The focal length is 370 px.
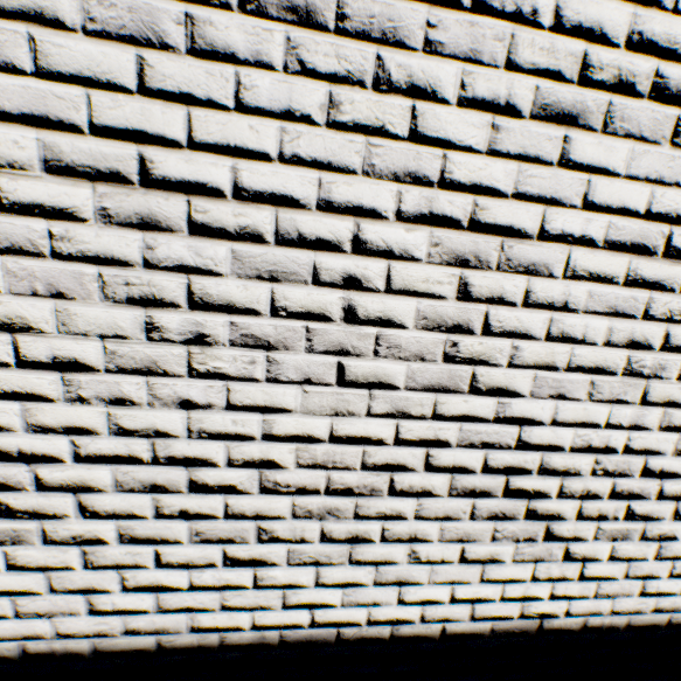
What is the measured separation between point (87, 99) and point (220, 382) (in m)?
0.88

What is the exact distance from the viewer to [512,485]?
156 cm

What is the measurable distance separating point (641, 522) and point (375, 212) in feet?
6.19

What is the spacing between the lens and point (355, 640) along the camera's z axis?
1697 millimetres

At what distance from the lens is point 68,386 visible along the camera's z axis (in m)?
1.25

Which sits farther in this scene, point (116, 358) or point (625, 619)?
point (625, 619)

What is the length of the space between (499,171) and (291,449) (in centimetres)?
120

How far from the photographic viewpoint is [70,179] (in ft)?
3.59

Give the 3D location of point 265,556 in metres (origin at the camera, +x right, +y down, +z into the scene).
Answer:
(-0.30, 0.89, 1.51)

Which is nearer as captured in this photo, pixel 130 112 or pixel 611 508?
pixel 130 112

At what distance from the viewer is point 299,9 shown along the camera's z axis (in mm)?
1047

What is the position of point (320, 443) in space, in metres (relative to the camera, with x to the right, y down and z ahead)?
(-0.07, 0.39, 1.40)

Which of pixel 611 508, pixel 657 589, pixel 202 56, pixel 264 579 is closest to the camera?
pixel 202 56

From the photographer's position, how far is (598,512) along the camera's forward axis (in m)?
1.65

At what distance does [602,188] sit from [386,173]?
0.75 meters

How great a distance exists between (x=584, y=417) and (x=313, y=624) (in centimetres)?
148

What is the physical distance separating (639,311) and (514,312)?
1.68 feet

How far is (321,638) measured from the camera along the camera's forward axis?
167 cm

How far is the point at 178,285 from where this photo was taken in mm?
1201

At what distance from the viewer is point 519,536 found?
5.38ft

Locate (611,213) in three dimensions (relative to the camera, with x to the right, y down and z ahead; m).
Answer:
(0.94, -0.44, 1.29)

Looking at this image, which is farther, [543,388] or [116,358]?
[543,388]

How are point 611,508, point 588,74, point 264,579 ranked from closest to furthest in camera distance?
1. point 588,74
2. point 264,579
3. point 611,508
